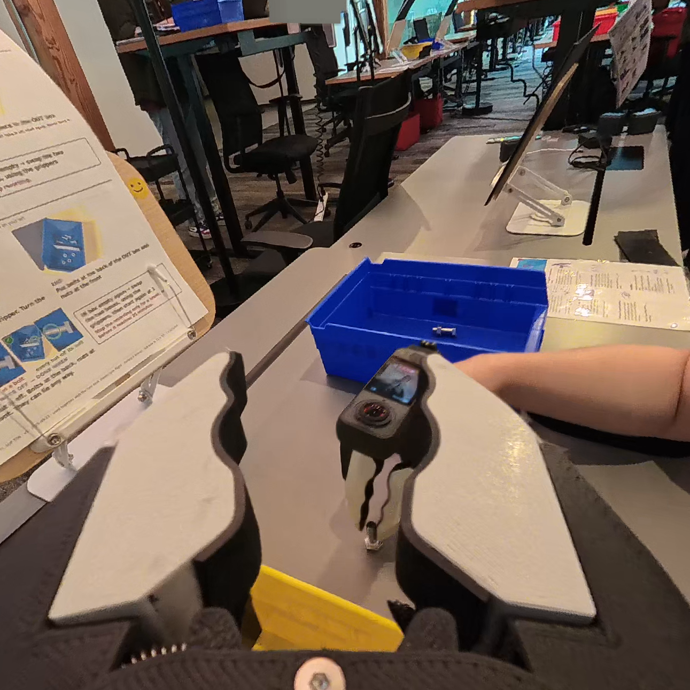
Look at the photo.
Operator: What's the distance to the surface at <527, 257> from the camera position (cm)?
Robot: 96.9
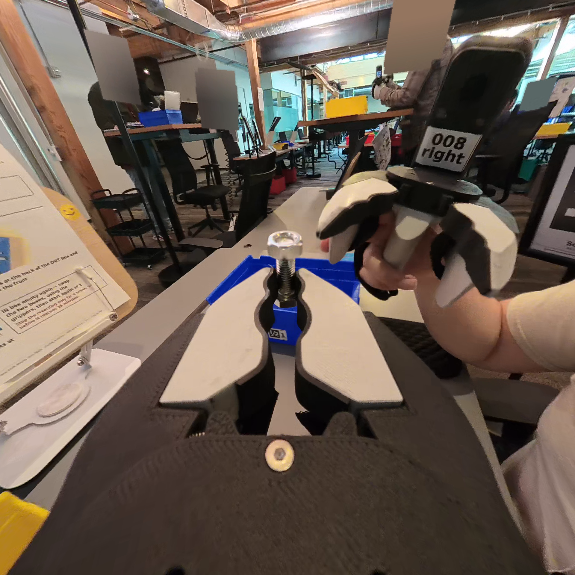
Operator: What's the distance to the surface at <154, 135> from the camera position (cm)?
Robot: 212.3
